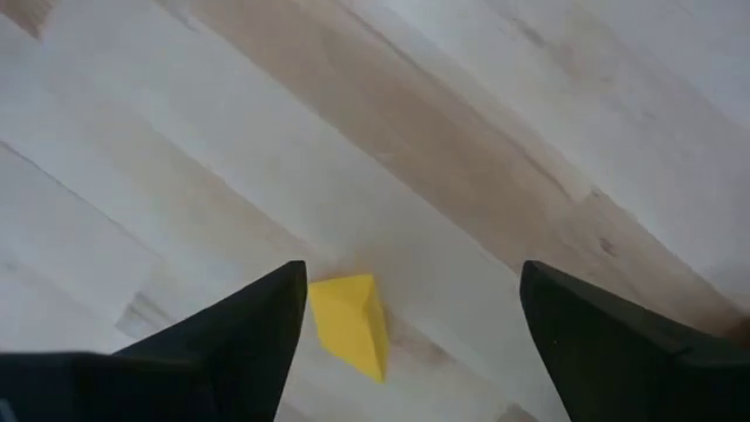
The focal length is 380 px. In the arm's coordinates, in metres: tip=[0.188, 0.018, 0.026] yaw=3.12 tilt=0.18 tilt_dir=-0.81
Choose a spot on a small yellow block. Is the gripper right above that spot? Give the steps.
Small yellow block: at (345, 300)
Spot straight below the gripper: (420, 239)
Offset right in the image ~ -0.027 m
Offset up in the image ~ -0.024 m
Image right, in the arm's axes = (cos(yaw), sin(yaw)) = (cos(3.12), sin(3.12)) = (-1.000, 0.022)
Image up, in the arm's axes = (-sin(yaw), cos(yaw)) = (-0.022, -1.000)
Move = offset right * image right + offset up * image up = -0.027 * (-1.000, 0.022) + (-0.024) * (-0.022, -1.000) = (0.028, 0.023) m
Goal = tip + move = (0.188, 0.018) + (0.028, 0.023) = (0.216, 0.041) m
Length of the move = sqrt(0.028**2 + 0.023**2) = 0.036 m
Lined up (within 0.02 m)? 0.036 >= 0.02, so no
